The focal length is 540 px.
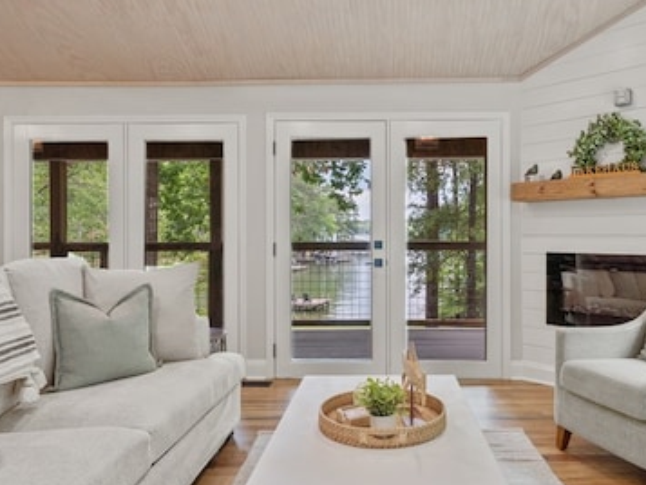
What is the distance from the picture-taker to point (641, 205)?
320 centimetres

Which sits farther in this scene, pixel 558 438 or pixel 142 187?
pixel 142 187

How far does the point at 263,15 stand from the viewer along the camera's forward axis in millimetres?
3570

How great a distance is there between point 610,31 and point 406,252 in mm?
2087

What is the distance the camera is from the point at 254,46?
152 inches

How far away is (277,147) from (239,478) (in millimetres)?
2448

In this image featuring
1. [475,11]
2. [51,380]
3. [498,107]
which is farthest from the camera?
[498,107]

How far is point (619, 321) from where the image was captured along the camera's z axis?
3436mm

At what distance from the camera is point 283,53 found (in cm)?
391

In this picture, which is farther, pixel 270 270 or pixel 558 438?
pixel 270 270

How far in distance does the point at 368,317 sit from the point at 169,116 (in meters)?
2.19

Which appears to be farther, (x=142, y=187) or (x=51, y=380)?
(x=142, y=187)

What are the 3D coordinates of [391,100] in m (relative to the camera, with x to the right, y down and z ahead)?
(0.54, -1.10, 4.11)

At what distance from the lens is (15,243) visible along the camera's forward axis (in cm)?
459

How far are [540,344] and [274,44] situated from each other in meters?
2.90

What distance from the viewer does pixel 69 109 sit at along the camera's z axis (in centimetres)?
450

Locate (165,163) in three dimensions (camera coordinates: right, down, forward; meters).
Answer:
(-1.20, -0.62, 4.43)

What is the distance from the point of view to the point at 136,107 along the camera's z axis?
14.5ft

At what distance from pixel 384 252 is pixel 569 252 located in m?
1.35

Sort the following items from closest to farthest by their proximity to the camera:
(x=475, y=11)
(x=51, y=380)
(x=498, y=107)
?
(x=51, y=380) < (x=475, y=11) < (x=498, y=107)

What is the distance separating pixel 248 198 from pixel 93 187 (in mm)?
1244

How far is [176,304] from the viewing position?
112 inches

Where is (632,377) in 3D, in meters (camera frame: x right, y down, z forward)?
(1.38, 0.60, 2.28)
